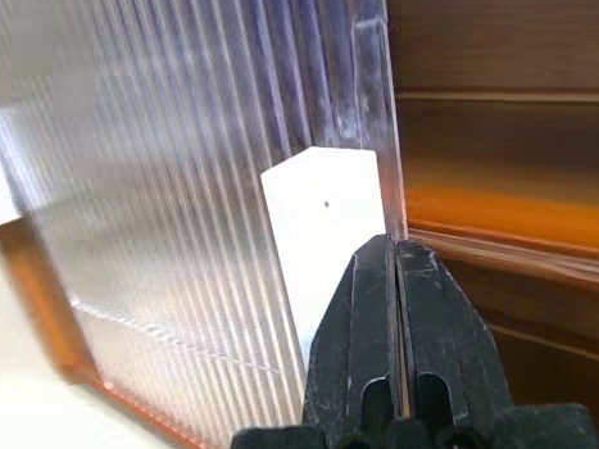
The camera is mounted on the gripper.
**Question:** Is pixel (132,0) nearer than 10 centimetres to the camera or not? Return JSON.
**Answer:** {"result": false}

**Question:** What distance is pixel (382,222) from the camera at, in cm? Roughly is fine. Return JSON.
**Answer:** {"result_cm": 14}

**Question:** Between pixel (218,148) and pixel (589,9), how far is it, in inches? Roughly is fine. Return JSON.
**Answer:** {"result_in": 5}

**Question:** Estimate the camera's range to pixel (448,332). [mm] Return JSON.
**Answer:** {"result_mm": 78}

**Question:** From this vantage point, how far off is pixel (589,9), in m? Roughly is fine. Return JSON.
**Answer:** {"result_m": 0.12}

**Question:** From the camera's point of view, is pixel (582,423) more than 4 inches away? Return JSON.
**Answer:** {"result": false}

